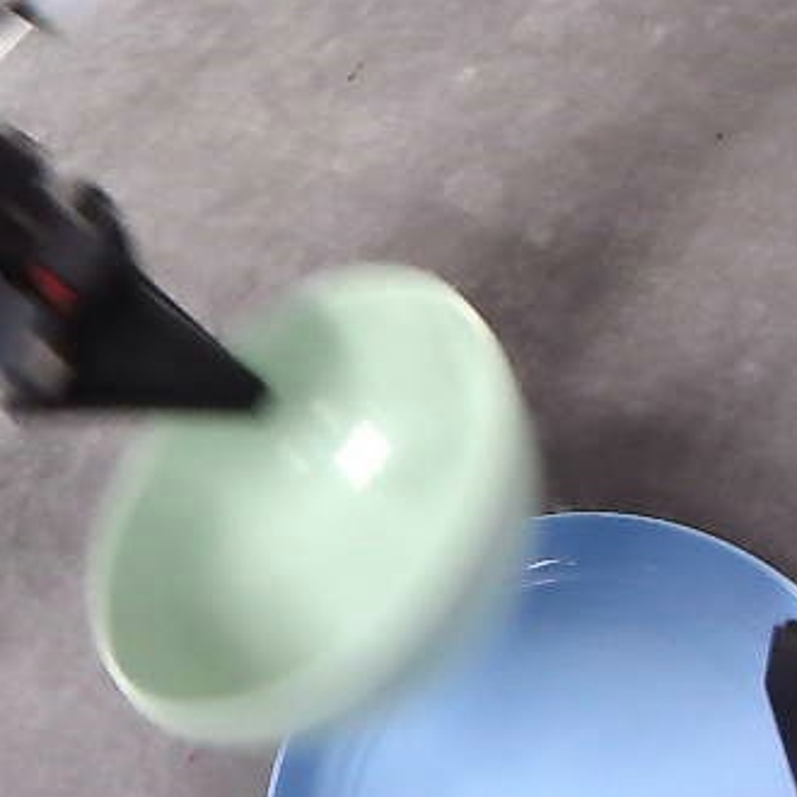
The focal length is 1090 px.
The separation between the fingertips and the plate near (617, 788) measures 25.5 centimetres.
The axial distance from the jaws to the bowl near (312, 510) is 21.2 centimetres.
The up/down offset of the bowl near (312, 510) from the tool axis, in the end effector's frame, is 9.0 centimetres down.
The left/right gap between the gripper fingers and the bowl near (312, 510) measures 1.8 centimetres to the left.
